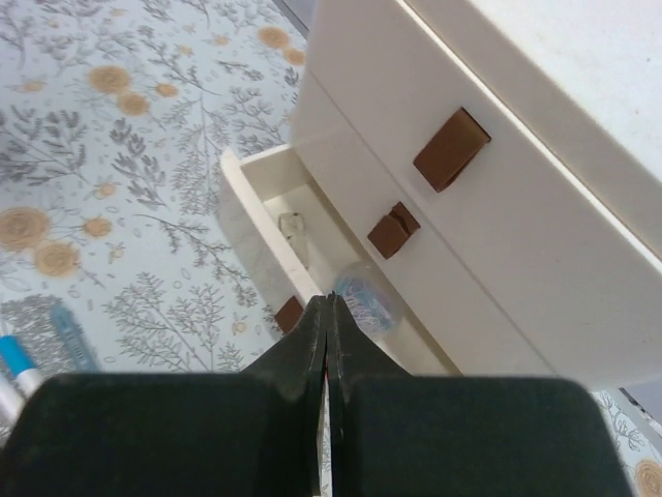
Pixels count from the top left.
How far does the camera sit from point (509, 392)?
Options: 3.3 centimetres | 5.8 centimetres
3.3 centimetres
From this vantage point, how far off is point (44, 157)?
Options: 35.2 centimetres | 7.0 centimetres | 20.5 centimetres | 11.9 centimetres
35.2 centimetres
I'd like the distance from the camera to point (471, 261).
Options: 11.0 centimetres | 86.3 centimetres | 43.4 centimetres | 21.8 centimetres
21.8 centimetres
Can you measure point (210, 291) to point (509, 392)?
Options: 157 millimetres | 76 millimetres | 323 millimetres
323 millimetres
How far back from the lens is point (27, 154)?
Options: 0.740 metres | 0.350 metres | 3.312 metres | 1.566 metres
0.350 metres
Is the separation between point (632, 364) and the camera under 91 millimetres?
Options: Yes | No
No
